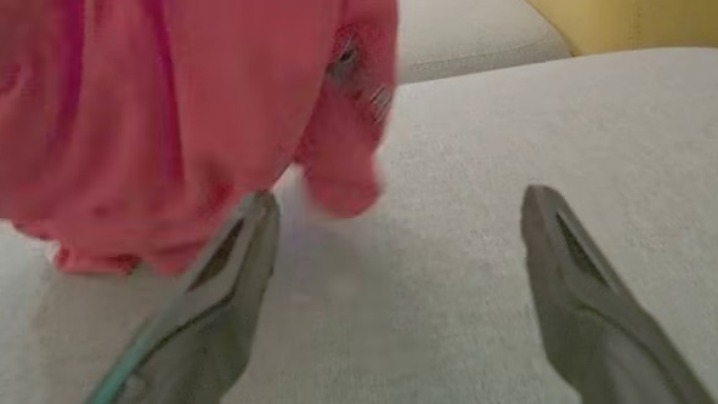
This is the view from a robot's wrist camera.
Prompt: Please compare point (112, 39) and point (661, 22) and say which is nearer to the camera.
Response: point (112, 39)

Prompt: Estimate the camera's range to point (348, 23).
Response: 7.9 in

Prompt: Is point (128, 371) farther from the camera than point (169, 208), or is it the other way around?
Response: point (169, 208)

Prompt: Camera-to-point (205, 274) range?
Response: 3.6 in

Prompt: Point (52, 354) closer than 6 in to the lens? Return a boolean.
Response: false

